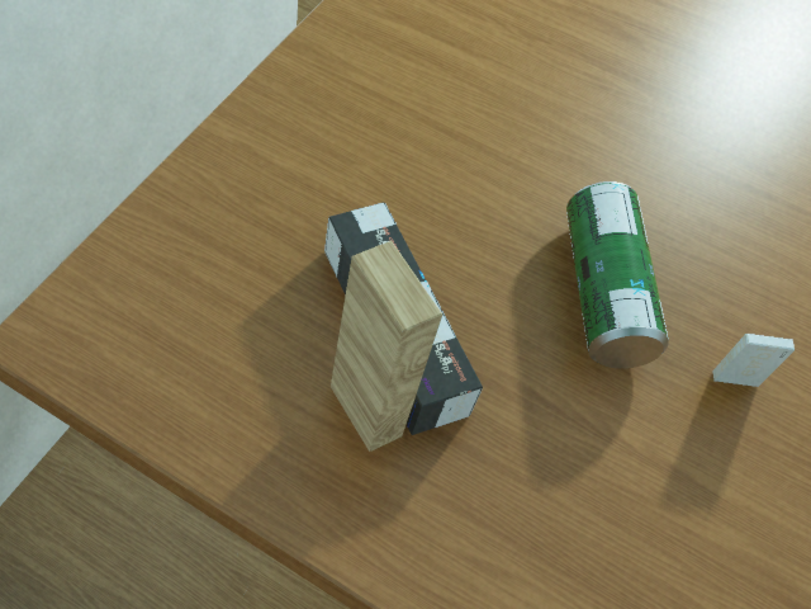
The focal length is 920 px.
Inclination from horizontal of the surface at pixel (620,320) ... 28°
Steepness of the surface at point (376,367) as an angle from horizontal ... 90°
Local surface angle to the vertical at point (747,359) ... 0°
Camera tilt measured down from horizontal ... 56°
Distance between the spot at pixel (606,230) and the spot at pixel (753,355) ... 0.129 m
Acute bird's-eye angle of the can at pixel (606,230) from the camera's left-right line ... 89°
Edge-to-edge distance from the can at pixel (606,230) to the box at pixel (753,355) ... 0.044 m
